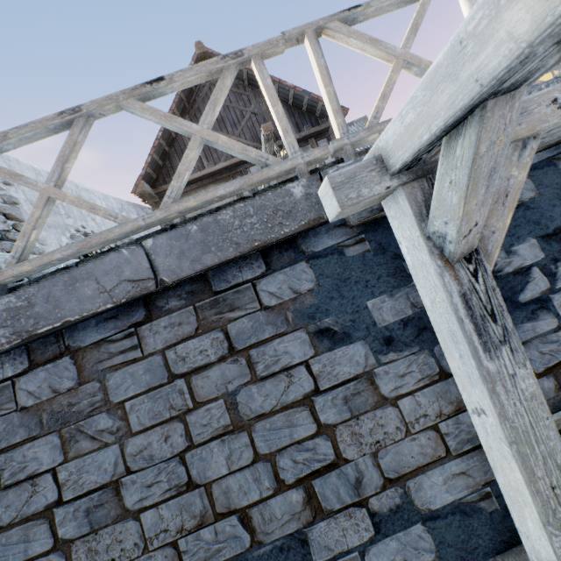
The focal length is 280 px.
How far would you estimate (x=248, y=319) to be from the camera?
7.27 ft

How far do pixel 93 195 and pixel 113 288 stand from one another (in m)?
5.42

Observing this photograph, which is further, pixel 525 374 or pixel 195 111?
pixel 195 111

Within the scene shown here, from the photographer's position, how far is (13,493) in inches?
79.8

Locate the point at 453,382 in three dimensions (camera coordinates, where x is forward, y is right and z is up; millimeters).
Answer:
(2082, 1285, -758)

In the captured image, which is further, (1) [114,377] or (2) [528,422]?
(1) [114,377]

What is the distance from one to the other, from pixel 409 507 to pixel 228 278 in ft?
6.86

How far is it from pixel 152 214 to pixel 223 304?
88 centimetres

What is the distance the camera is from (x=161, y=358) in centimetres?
218

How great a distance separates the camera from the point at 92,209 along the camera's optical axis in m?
2.14

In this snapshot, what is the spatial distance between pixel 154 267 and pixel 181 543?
1930 millimetres

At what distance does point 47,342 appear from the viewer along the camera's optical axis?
223 centimetres

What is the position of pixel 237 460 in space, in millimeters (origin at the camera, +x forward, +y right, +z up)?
(2025, -313, -1301)

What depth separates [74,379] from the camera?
2.17m

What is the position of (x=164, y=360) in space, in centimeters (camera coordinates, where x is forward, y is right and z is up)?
(217, -90, -62)

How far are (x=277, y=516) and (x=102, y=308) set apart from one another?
193 centimetres

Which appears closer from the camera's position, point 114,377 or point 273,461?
point 273,461

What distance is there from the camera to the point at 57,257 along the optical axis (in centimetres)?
211

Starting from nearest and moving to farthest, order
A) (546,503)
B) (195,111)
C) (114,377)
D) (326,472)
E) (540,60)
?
1. (540,60)
2. (546,503)
3. (326,472)
4. (114,377)
5. (195,111)

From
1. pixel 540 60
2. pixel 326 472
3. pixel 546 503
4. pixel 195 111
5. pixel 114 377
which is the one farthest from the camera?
pixel 195 111

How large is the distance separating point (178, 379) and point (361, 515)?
1609mm

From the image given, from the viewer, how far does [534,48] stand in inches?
26.1

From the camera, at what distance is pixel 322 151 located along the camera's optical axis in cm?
221
